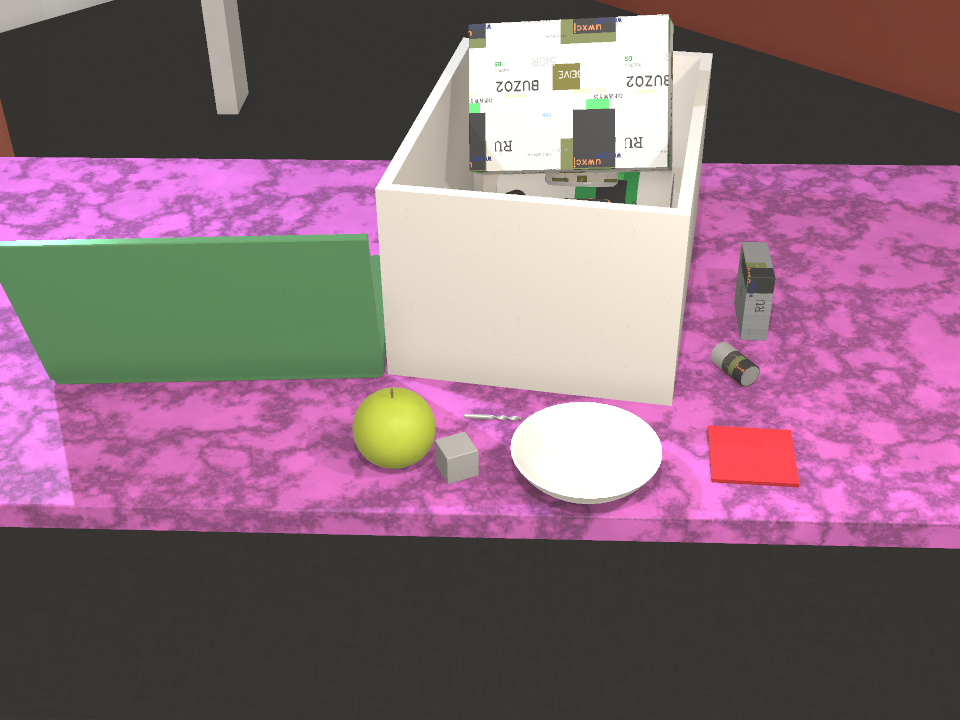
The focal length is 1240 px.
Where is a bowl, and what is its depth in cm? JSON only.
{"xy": [586, 452], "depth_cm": 120.6}
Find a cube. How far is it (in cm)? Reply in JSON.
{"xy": [456, 457], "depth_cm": 116.2}
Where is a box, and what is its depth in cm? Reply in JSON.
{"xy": [754, 291], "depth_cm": 132.8}
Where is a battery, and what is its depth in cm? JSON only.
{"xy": [735, 364], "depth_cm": 129.1}
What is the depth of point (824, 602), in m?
2.134
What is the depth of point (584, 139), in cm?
135.6
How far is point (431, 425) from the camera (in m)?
1.174
